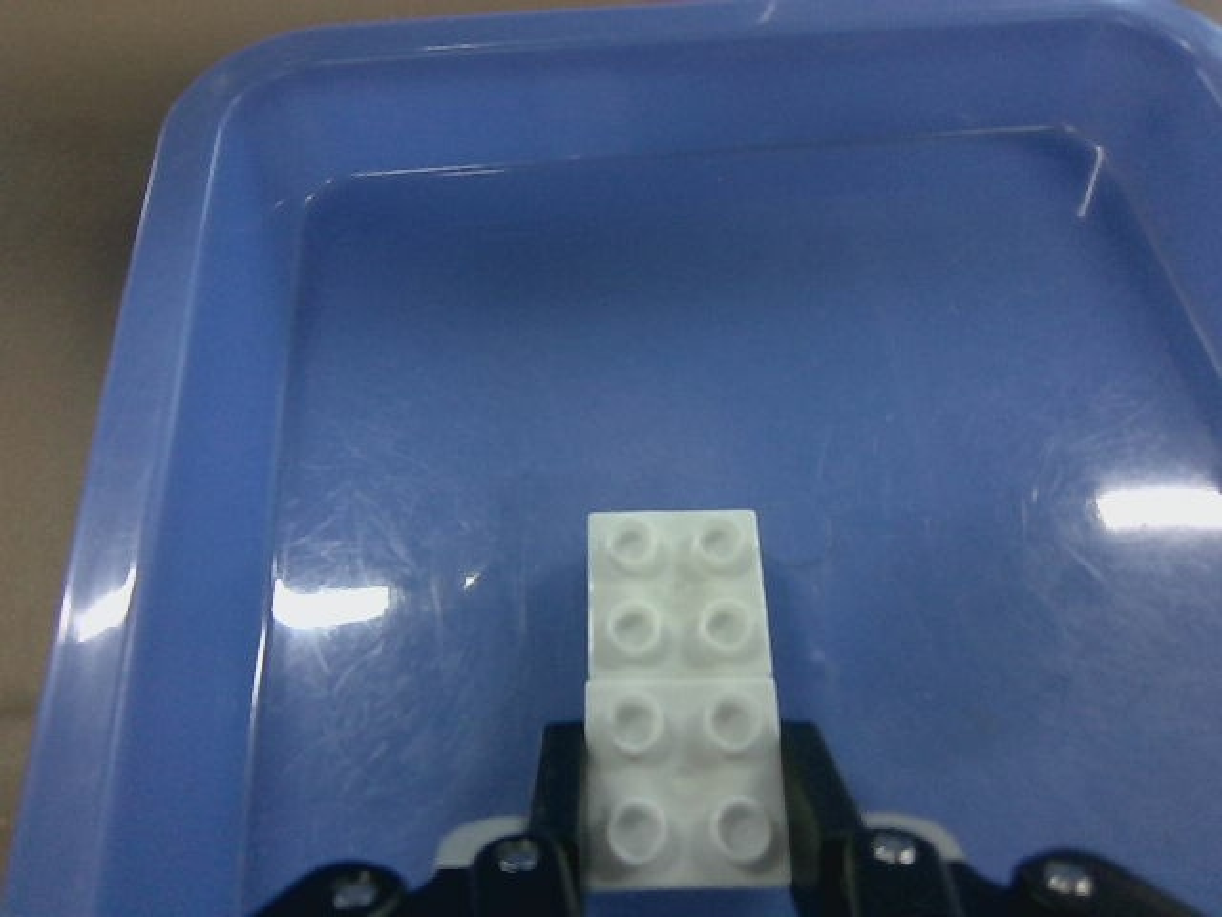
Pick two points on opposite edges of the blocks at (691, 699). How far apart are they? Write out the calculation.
Physical size ~ 3.2 cm
Edge pixels: (585, 701), (776, 699)
Size in pixels = sqrt((776 - 585)**2 + (701 - 699)**2) = 191 px
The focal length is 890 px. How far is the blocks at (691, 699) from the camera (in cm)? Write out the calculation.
Depth = focal length * physical size / size in pixels = 890 * 3.2 / 191 = 14.9 cm
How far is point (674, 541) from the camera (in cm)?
16.3
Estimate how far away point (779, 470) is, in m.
0.196
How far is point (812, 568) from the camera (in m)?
0.184
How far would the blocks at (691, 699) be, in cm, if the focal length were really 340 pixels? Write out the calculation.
Depth = focal length * physical size / size in pixels = 340 * 3.2 / 191 = 5.7 cm
